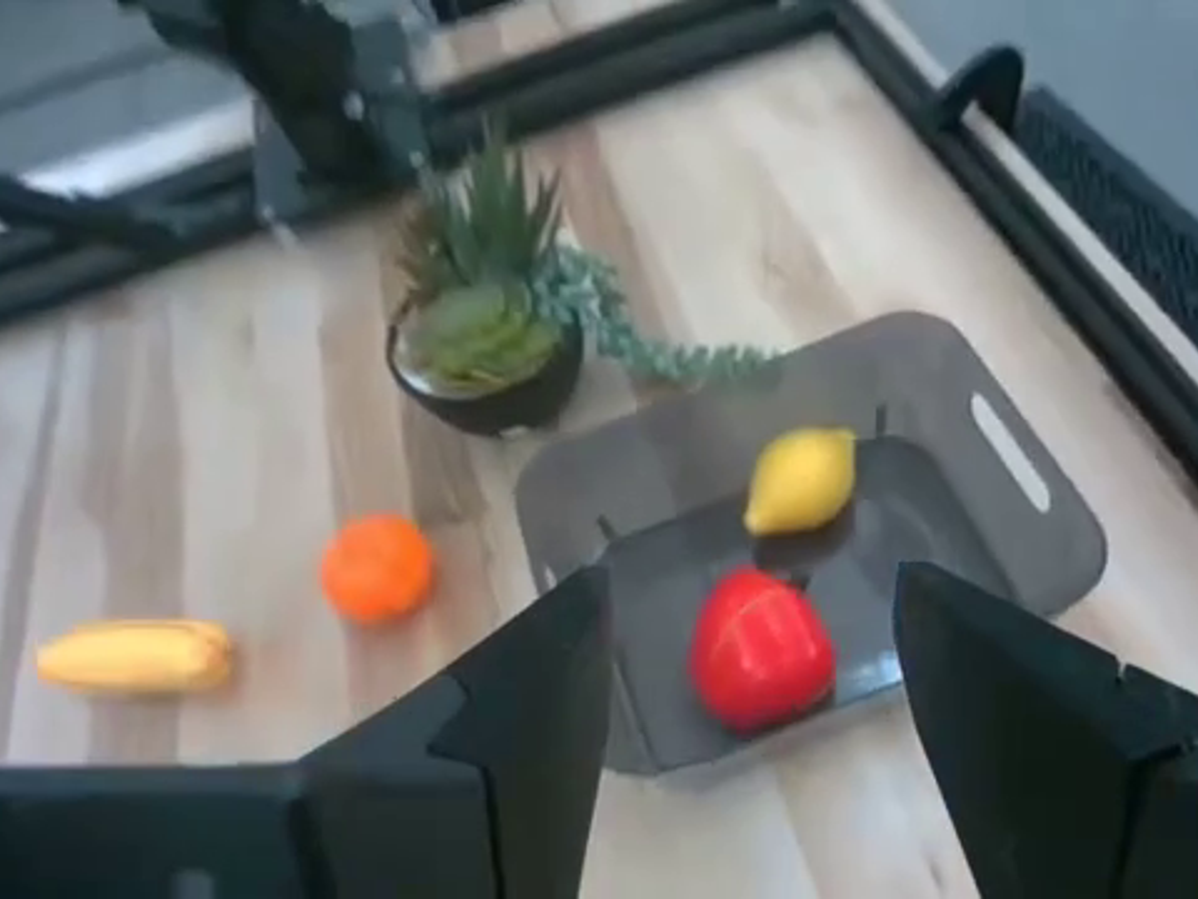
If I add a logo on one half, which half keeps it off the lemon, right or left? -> Left.
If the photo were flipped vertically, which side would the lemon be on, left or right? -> Right.
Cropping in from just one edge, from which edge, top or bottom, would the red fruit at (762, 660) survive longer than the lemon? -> Top.
